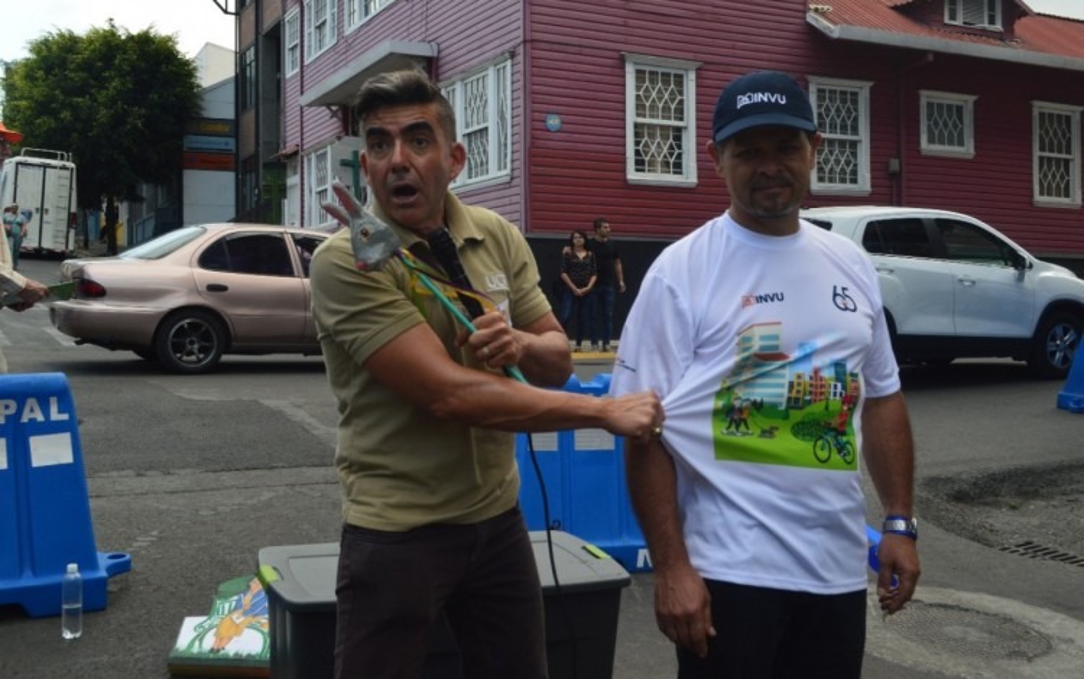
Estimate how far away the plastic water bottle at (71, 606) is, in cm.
458.6
